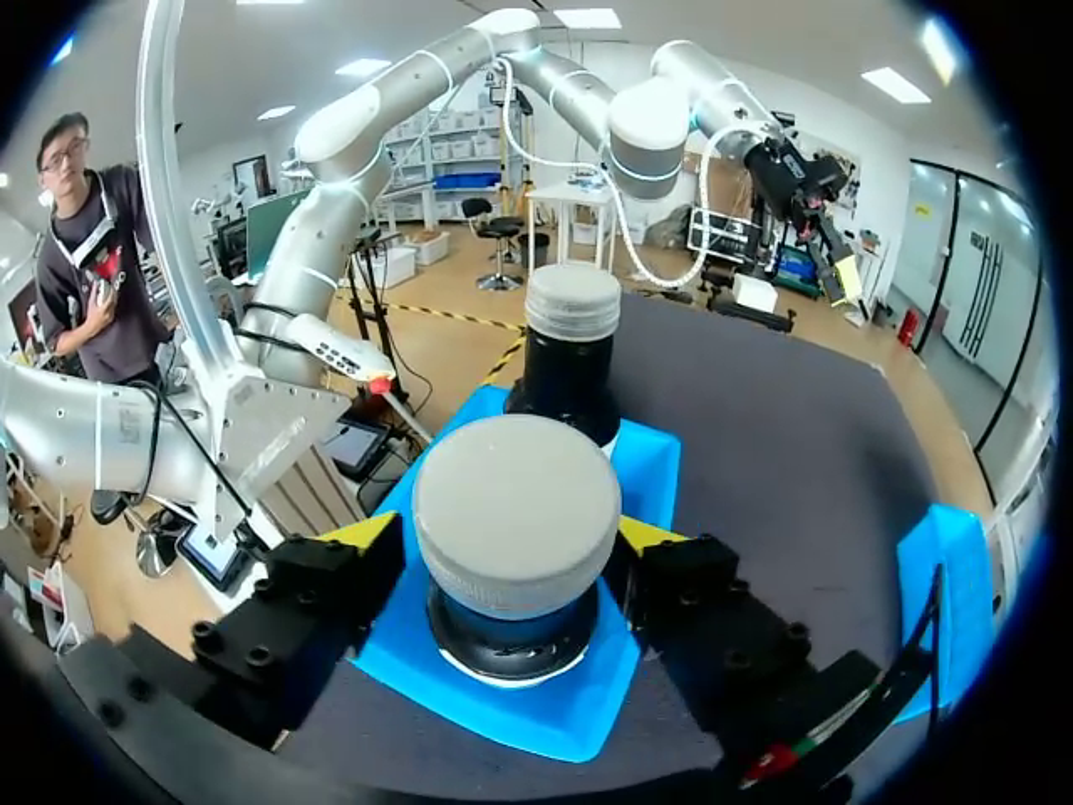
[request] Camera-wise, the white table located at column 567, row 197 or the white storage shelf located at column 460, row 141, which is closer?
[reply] the white table
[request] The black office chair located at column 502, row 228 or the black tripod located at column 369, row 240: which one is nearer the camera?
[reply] the black tripod
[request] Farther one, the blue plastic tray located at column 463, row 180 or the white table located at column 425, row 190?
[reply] the blue plastic tray
